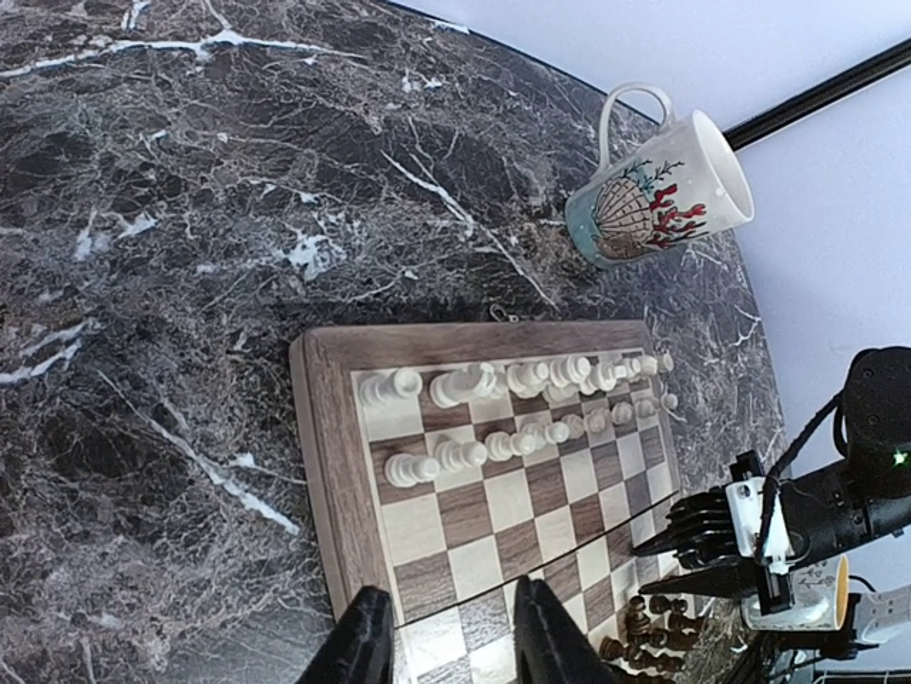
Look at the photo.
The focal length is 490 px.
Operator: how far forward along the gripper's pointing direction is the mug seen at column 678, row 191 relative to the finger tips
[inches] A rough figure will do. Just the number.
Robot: 10
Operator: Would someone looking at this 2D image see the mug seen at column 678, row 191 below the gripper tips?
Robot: no
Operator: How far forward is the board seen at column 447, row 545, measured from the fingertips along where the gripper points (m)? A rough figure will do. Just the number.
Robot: 0.10
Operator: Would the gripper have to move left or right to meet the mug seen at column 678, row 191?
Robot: right
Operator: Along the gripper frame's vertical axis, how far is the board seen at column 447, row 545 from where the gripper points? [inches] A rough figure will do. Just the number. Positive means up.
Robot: -4
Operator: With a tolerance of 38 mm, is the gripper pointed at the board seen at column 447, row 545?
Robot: no
